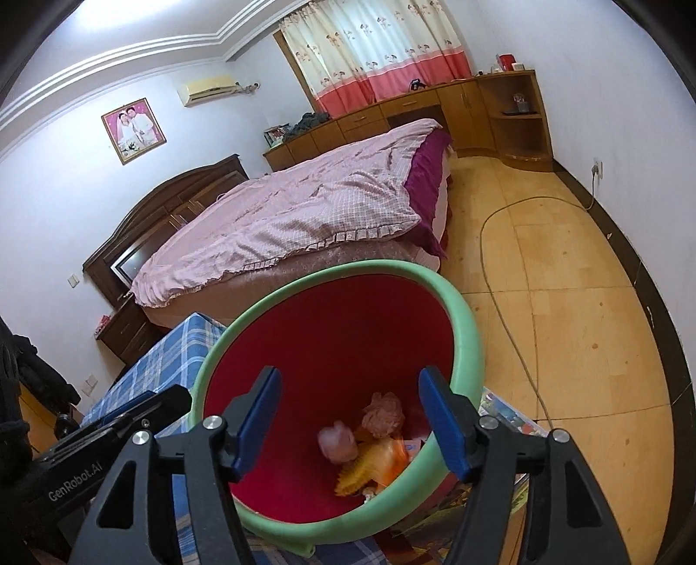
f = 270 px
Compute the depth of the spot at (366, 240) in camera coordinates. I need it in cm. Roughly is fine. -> 58 cm
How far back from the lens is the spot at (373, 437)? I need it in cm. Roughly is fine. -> 34 cm
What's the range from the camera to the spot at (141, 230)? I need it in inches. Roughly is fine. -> 68 in
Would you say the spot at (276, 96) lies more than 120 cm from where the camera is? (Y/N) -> Y
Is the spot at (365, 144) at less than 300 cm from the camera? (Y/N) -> Y
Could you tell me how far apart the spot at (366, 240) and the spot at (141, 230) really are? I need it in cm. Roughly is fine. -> 222 cm
